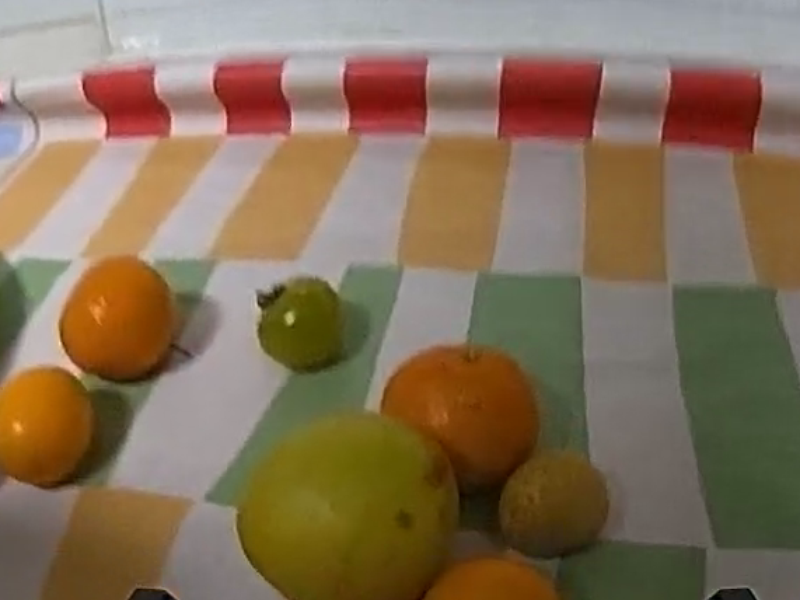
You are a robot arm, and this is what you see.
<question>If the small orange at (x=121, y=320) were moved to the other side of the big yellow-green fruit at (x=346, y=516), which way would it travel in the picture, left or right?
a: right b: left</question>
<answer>a</answer>
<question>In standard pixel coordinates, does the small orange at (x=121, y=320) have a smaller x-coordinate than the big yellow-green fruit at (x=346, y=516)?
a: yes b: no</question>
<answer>a</answer>
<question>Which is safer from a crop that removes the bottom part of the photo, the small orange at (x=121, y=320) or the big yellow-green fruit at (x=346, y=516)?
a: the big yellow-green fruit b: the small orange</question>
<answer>b</answer>
